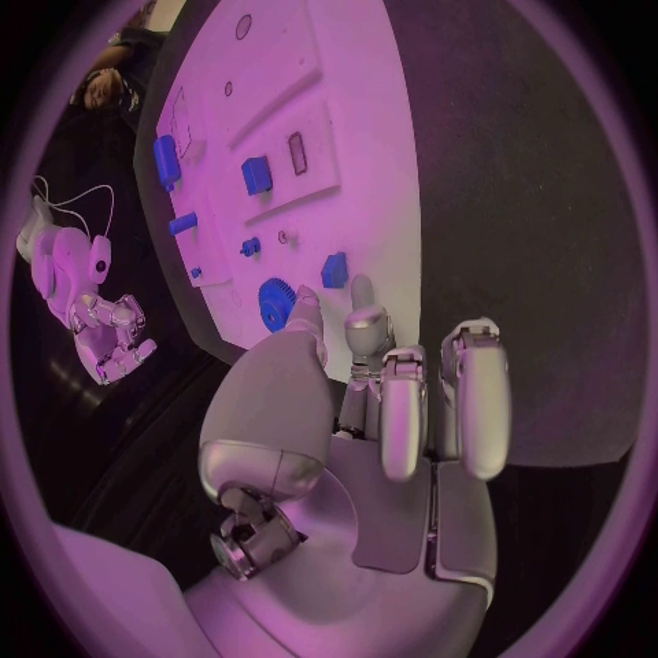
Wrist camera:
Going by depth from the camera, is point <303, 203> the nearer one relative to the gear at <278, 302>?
Yes
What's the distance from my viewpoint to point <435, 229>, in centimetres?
10.1 centimetres
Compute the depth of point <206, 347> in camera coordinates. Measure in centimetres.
49.8 centimetres
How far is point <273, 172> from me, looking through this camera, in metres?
0.125 metres
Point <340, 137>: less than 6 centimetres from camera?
No
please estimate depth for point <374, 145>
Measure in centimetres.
9.3 centimetres
